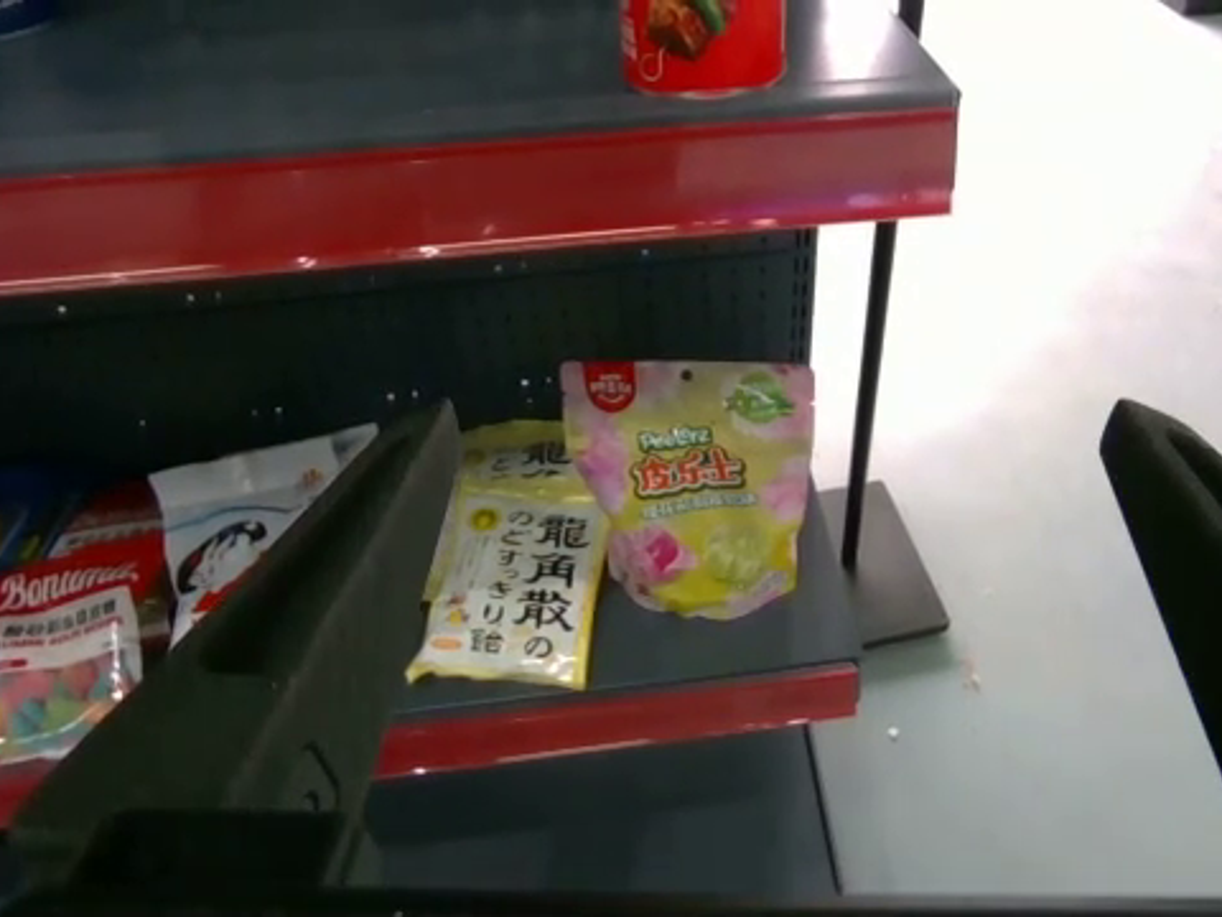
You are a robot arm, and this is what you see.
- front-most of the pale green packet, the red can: The red can.
